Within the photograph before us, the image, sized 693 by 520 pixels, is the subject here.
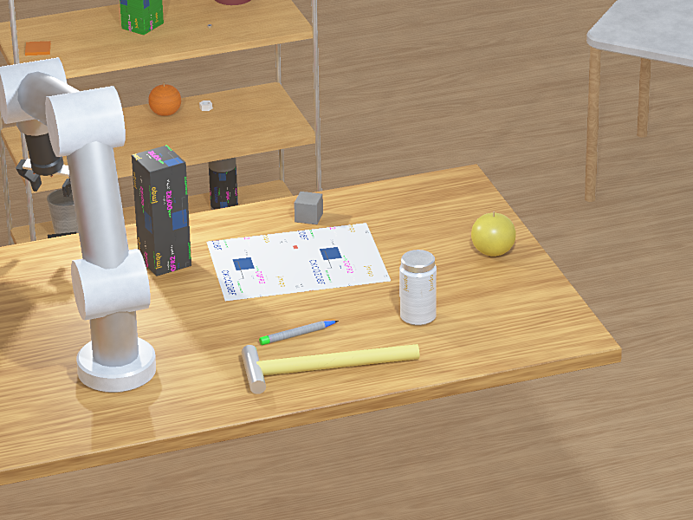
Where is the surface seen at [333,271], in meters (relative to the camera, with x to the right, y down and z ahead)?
(-0.024, 0.021, 4.485)

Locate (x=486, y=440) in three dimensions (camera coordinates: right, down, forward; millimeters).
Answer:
(305, 394, 5487)

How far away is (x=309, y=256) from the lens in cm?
453.3

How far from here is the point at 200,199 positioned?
586.6cm

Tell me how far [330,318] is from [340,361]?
165mm

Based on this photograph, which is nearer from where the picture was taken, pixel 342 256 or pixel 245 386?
pixel 245 386

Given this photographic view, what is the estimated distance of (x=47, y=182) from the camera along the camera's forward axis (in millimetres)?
5418

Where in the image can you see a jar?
(417, 288)

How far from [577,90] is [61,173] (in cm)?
271.8

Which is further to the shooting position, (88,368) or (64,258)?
(64,258)

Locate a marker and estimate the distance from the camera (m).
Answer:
(294, 332), 4.294 m

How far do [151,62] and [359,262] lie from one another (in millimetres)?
1041

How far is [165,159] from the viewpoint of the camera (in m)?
4.409

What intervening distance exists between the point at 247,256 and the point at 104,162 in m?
0.534

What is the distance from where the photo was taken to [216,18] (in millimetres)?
5508

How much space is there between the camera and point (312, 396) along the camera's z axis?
414.5 cm

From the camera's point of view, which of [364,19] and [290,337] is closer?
[290,337]

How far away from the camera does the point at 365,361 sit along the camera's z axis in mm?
4210

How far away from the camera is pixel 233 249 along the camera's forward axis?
4.559 m
